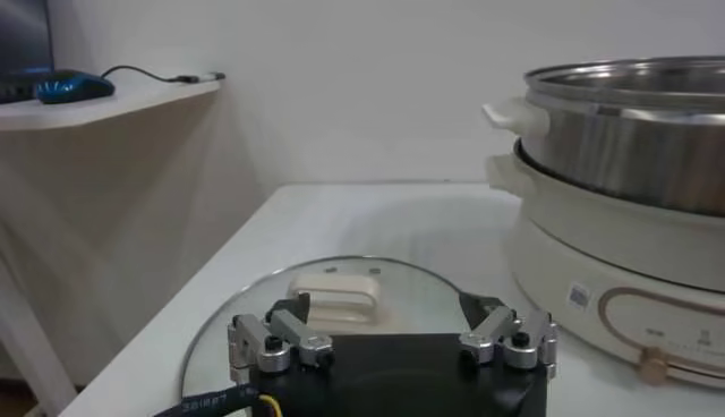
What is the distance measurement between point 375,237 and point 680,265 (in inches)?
13.65

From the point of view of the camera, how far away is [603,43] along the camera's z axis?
57.7 centimetres

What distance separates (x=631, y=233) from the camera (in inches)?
10.56

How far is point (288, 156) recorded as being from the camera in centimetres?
73.9

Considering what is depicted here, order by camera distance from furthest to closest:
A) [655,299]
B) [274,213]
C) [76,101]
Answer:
1. [274,213]
2. [76,101]
3. [655,299]

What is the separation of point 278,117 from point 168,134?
0.241 m

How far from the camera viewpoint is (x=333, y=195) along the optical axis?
68.9 centimetres

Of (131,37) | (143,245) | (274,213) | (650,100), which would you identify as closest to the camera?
(650,100)

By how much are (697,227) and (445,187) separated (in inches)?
18.06

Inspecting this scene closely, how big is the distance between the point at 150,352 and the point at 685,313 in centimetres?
45.2

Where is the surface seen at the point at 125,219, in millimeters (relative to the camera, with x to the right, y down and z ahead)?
(-558, 17, 855)

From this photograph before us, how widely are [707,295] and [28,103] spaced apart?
2.492 feet

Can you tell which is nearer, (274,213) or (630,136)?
(630,136)

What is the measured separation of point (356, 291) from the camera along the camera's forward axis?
32.6 centimetres

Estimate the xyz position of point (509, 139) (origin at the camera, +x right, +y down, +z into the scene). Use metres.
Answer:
(0.255, -0.129, 0.662)

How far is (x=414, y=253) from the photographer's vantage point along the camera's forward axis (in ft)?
1.610

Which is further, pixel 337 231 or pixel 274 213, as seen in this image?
pixel 274 213

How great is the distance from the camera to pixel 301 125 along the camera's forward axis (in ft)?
2.327

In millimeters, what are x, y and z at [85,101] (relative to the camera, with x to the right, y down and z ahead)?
(-368, -145, 483)

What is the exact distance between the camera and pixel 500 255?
47.5 cm

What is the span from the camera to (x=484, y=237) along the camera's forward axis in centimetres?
51.7

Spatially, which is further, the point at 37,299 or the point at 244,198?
the point at 37,299

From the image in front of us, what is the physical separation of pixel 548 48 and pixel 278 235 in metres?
0.521
